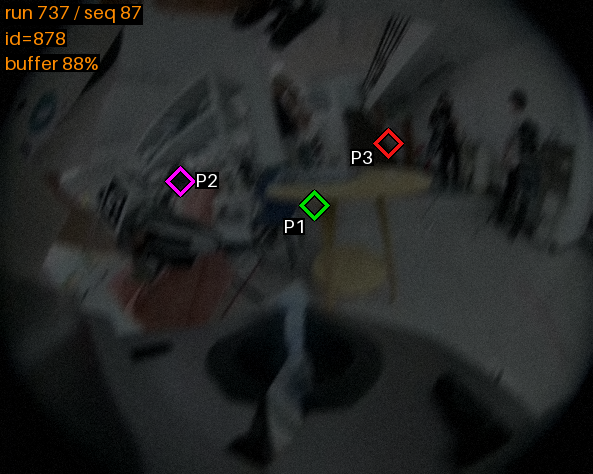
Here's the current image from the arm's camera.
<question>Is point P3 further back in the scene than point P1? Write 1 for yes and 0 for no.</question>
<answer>1</answer>
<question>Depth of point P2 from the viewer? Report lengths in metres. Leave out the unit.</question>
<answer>1.12</answer>
